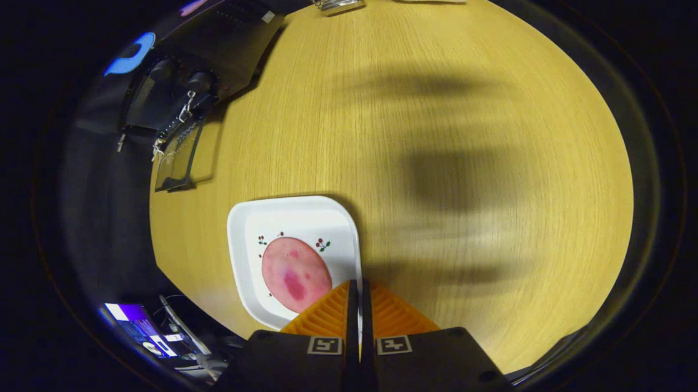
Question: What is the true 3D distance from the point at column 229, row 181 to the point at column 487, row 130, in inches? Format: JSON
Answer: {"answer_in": 11.1}

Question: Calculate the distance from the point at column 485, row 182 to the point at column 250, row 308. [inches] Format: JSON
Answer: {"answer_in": 11.1}

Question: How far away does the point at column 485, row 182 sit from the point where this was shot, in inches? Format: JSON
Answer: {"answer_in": 4.7}

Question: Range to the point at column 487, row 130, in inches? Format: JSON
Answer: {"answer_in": 4.6}

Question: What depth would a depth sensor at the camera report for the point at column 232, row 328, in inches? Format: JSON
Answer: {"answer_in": 10.4}

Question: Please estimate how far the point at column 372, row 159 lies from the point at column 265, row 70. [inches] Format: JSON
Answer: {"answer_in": 8.9}

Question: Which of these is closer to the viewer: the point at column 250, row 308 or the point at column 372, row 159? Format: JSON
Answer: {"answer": "point at column 372, row 159"}

